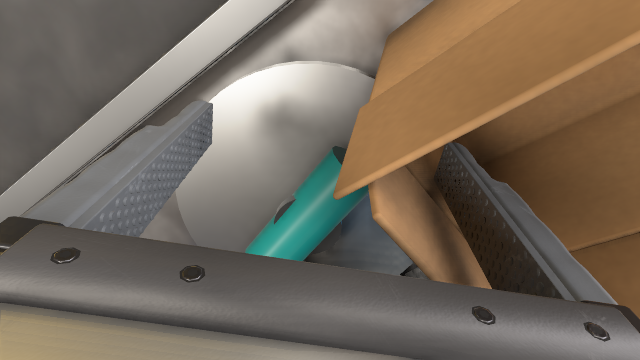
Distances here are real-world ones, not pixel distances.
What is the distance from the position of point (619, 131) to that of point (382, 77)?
0.556ft

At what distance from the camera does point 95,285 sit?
0.065 meters

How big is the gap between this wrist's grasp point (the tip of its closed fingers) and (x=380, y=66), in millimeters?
59

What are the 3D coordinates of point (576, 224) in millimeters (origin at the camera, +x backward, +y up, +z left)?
(-215, -26, -150)

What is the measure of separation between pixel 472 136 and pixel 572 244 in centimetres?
12.2

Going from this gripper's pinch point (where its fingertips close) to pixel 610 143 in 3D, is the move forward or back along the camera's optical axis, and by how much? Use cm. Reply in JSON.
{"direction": "forward", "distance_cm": 3.3}

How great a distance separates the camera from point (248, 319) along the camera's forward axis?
64 millimetres

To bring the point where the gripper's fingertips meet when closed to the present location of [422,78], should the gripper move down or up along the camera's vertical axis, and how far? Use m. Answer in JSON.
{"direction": "up", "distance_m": 0.021}

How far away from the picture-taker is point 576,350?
0.070 m

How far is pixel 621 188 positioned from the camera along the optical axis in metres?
0.212

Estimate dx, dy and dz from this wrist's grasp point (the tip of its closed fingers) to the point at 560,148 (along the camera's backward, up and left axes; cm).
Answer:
(-5.9, 0.2, -17.0)

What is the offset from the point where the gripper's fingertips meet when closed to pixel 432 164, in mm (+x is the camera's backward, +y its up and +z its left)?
(-21, -12, -66)

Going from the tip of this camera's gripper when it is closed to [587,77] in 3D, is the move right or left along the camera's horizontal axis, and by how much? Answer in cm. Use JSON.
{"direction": "right", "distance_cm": 18.3}

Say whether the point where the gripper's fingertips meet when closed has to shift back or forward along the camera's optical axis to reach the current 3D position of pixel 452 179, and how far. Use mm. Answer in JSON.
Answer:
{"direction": "back", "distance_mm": 20}

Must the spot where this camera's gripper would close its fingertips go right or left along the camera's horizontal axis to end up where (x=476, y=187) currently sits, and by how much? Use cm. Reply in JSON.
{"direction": "right", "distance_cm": 6.4}

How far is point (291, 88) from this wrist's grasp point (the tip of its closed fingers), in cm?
7.1

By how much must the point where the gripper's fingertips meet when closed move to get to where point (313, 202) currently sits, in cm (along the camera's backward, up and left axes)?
(-4.3, -3.7, 0.9)

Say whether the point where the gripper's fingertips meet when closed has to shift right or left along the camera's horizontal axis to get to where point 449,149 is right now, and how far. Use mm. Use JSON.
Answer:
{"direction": "right", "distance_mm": 65}

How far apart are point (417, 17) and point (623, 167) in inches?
6.17

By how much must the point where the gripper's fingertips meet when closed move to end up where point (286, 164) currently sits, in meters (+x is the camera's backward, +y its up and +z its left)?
(-0.072, -0.009, 0.030)
